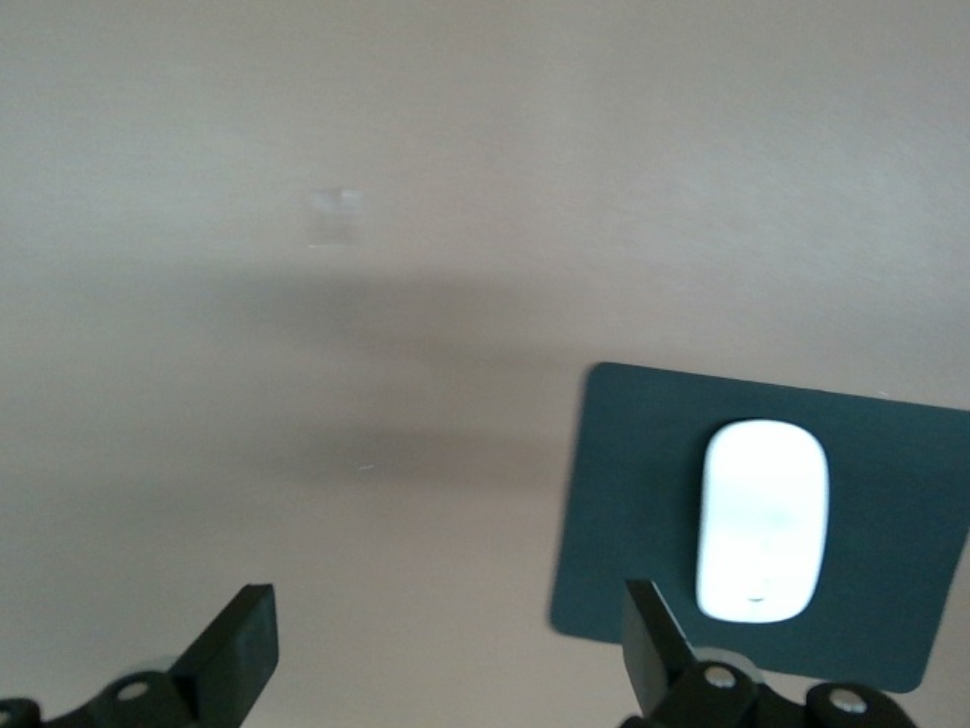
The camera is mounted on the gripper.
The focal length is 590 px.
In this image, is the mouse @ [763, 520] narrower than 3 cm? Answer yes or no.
no
